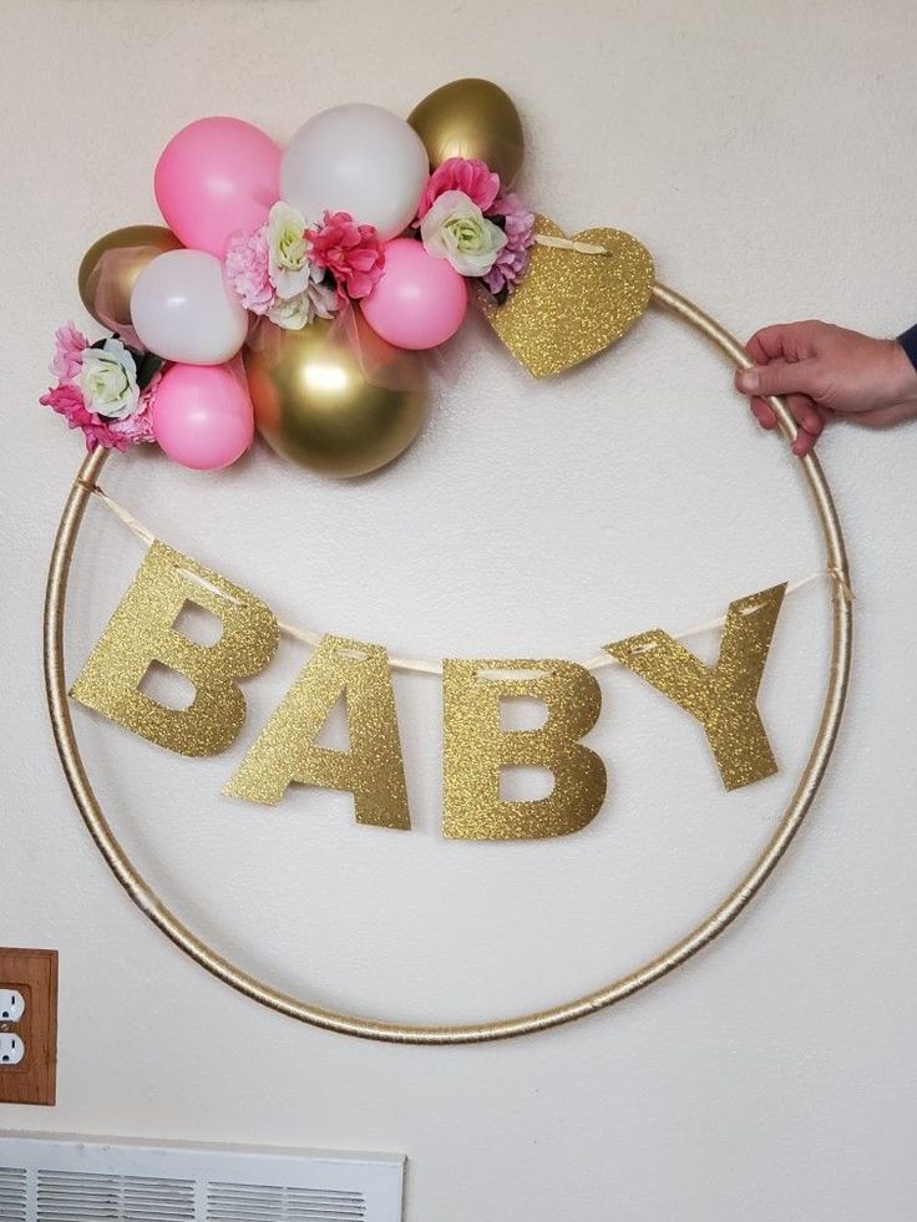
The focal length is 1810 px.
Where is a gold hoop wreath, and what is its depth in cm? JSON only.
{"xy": [485, 1024], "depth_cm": 167.1}
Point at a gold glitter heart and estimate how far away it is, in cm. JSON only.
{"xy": [573, 299], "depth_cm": 160.0}
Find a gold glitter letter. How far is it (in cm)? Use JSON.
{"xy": [180, 655], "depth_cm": 164.3}
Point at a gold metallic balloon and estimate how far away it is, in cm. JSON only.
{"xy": [335, 395], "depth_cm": 155.2}
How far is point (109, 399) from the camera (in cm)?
158.5
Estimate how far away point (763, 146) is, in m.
1.672
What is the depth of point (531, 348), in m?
1.604
